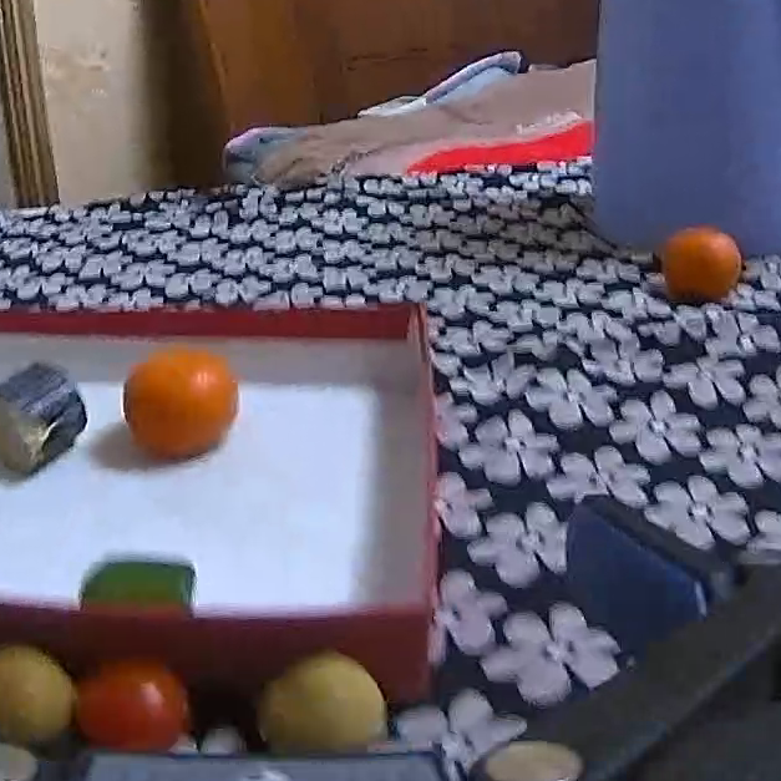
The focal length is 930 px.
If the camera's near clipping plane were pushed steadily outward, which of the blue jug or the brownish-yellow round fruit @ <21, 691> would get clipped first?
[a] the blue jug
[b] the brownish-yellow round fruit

b

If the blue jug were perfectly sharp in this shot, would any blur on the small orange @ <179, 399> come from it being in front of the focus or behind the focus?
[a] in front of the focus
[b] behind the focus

a

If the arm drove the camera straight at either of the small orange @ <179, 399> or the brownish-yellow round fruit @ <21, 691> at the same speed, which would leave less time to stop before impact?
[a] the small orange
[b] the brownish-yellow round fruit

b

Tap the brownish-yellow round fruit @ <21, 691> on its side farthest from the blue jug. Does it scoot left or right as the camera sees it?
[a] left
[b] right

b

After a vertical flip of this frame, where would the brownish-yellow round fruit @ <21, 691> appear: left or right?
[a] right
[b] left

b

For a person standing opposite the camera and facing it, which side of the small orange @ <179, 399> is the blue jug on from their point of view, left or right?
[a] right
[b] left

b

